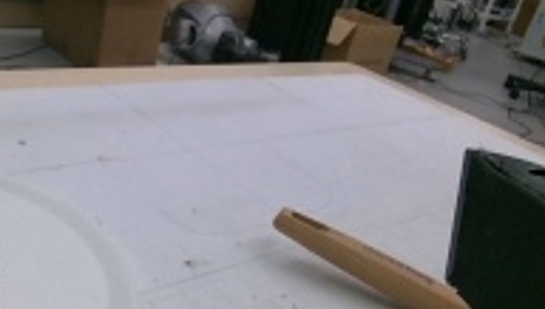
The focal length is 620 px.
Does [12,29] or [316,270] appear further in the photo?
[12,29]

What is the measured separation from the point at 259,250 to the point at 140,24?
214.0cm

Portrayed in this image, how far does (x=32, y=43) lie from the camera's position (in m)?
2.57

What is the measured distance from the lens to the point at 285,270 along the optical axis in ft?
1.15

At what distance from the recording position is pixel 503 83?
13.107ft

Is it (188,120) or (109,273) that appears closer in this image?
(109,273)

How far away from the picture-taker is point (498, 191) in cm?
9.4

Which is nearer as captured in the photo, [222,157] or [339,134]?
[222,157]

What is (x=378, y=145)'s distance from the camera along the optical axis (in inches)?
22.93

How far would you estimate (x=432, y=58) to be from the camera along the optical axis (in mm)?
3939

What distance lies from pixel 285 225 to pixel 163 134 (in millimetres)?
160

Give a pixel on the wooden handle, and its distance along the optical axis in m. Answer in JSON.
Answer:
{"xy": [376, 270], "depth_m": 0.343}

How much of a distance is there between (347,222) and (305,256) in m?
0.07

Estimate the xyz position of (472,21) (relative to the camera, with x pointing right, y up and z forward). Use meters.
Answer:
(1.501, 1.027, 5.068)

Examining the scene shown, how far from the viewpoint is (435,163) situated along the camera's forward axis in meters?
0.59

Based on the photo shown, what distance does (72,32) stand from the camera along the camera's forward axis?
2435mm

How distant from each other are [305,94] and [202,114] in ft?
0.54

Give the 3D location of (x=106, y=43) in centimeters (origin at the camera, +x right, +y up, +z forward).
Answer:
(-64.1, 42.8, 230.8)
